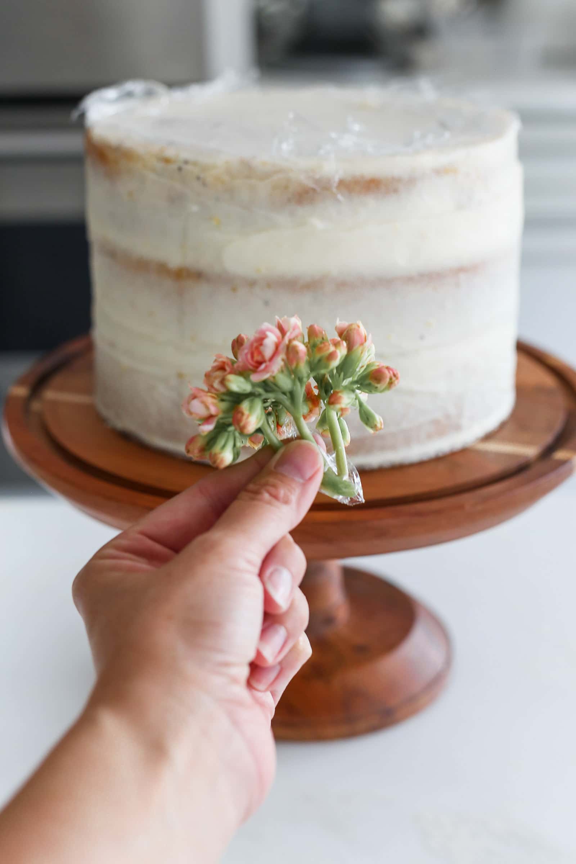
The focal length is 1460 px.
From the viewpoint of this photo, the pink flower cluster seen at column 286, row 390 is 39.4 cm away.
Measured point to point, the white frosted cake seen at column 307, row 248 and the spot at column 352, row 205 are 2.2 cm apart.
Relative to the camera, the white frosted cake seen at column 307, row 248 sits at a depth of 51.4 cm.
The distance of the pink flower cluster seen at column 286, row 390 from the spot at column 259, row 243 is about 13.4 cm.
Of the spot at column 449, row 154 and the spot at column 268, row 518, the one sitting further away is the spot at column 449, row 154.
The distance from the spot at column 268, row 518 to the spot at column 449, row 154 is 19.1 cm.
